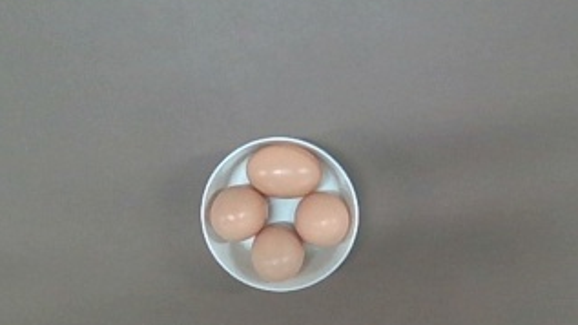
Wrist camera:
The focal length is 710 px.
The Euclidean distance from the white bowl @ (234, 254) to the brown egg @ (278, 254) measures 4.0 centimeters.
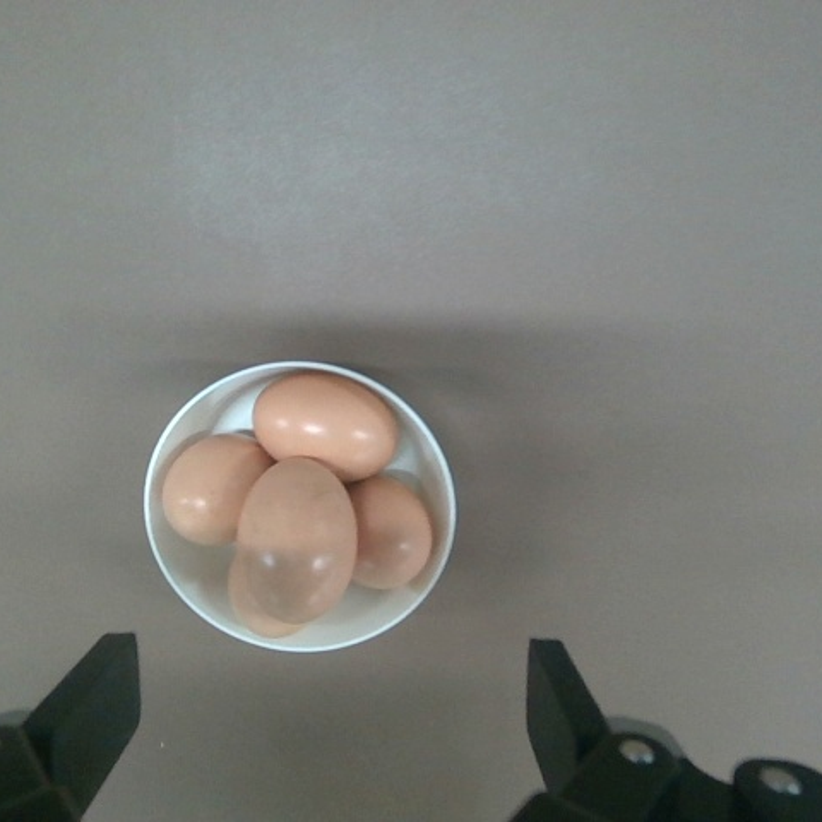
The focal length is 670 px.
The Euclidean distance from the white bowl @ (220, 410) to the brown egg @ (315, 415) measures 4.6 centimeters.
